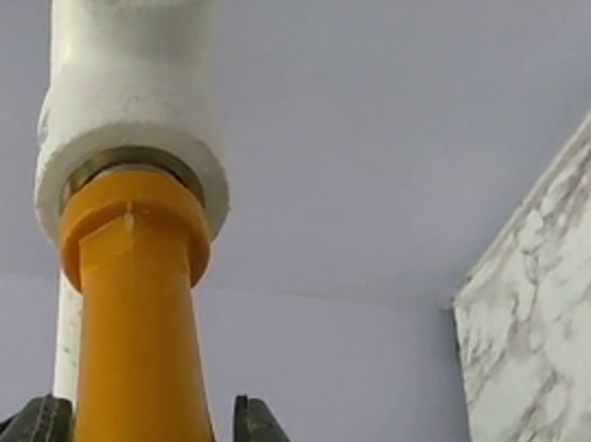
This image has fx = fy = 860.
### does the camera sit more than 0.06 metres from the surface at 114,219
yes

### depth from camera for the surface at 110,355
12.0 centimetres

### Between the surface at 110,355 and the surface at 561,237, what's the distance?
68.3 centimetres

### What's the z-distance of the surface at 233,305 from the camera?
94.9 centimetres

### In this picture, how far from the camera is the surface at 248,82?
70.4 centimetres

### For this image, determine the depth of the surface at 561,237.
75.6 centimetres

